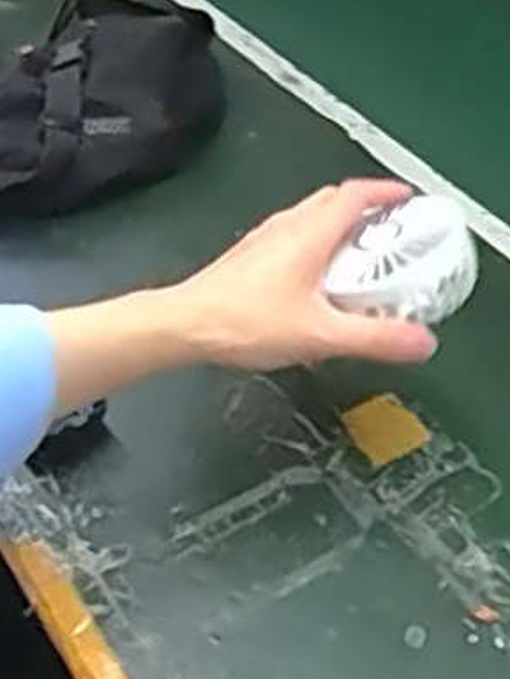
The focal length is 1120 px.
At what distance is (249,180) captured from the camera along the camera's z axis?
2.828 ft

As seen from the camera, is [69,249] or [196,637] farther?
[69,249]

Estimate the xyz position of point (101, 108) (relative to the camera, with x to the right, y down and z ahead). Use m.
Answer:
(-0.111, -0.167, 0.810)

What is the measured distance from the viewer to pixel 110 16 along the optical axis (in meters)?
0.871

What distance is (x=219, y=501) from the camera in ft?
2.067

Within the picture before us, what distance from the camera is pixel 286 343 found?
0.558 meters

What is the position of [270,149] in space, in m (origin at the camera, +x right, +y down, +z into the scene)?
(0.012, -0.149, 0.882)

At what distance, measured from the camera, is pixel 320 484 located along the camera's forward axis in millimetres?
639

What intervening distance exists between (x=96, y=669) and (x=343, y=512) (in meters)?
0.163

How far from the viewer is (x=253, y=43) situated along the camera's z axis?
1001mm

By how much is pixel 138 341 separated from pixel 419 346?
14.2 cm

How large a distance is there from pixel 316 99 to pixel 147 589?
1.640ft

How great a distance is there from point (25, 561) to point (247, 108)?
462mm

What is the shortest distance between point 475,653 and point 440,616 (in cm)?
2.6

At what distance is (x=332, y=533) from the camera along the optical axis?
0.617 meters

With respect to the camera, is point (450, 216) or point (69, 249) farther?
point (69, 249)

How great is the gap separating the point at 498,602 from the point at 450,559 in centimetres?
3.4

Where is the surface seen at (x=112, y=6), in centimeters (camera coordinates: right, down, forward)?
(-11.3, -26.2, 88.4)

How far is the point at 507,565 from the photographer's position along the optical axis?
60.2 centimetres

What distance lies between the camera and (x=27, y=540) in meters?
0.609
